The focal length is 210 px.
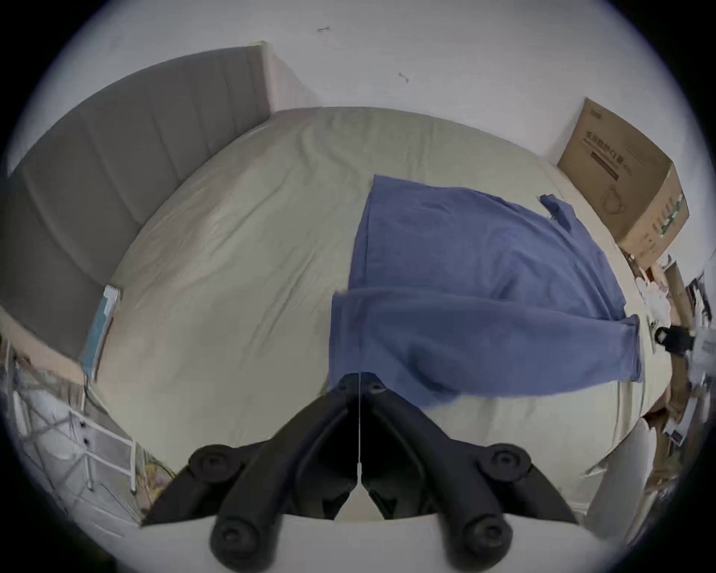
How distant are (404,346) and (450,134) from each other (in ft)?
2.409

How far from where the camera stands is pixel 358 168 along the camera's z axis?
364mm

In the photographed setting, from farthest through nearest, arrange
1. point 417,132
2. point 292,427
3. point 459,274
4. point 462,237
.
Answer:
point 417,132, point 462,237, point 459,274, point 292,427

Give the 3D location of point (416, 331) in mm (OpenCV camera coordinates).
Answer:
(55, 41, 192)

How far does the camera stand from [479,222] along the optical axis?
284 mm

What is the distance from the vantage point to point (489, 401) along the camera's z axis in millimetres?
168

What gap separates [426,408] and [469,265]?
17.7 cm

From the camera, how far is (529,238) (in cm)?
27.6

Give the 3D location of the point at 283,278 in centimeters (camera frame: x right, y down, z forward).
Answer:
(-8.5, -1.0, 23.1)

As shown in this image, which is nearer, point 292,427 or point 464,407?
point 292,427

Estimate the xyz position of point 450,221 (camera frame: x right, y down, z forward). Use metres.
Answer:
(0.135, -0.097, 0.282)

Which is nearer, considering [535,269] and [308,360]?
[308,360]

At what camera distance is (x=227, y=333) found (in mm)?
193

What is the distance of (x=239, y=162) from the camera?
39.7cm

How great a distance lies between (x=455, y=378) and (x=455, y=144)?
63.5 cm

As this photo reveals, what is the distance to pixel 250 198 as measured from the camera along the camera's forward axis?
312 millimetres

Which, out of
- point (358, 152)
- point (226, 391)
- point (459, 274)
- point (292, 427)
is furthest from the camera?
point (358, 152)

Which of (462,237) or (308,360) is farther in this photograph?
(462,237)

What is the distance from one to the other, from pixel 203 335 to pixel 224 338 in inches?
1.18

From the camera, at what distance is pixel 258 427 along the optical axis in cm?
14.9

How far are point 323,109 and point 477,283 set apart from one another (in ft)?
2.923

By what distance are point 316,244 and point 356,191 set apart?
0.426 feet

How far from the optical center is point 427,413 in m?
0.164
